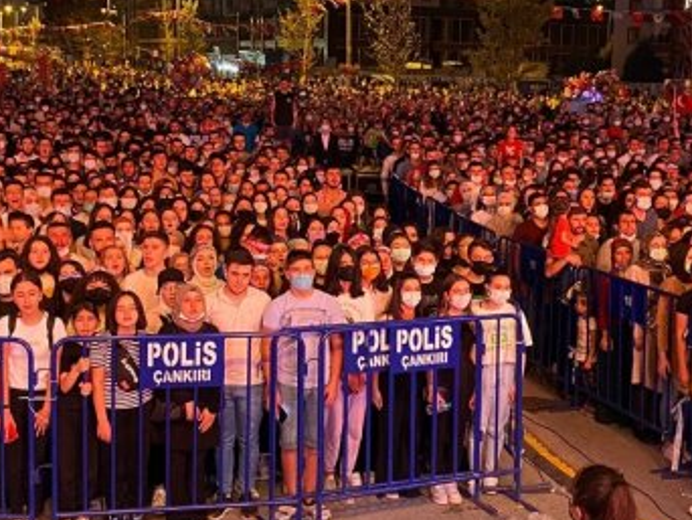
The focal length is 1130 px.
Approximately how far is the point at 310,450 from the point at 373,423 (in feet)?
1.88

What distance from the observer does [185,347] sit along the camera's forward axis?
7.26m

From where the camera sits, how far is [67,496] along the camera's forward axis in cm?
730

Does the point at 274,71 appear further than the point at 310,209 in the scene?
Yes

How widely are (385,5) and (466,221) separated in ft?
163

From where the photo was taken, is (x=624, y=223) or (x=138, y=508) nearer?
(x=138, y=508)

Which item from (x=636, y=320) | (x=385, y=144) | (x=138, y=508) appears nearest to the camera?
(x=138, y=508)

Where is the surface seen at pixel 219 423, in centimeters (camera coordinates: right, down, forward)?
(-86, 111, 770)

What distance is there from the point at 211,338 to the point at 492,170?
11.4 metres

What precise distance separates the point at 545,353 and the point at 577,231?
143cm

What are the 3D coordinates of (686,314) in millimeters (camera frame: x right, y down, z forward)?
(2608, 416, 8648)

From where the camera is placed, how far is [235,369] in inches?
299

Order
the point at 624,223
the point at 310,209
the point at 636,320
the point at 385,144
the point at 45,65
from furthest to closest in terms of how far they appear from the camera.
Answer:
the point at 45,65 → the point at 385,144 → the point at 310,209 → the point at 624,223 → the point at 636,320

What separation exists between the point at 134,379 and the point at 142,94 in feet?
104

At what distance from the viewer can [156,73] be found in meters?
67.3

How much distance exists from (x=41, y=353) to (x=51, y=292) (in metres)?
1.58

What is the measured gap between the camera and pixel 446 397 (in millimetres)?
8298

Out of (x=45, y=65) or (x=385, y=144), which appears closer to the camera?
(x=385, y=144)

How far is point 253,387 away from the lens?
25.4ft

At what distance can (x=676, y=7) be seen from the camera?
7235cm

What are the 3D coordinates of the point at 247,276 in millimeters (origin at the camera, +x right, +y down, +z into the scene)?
(-692, 112, 7963)

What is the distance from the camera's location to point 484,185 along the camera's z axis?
16.5m

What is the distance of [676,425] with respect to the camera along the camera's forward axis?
8809 millimetres
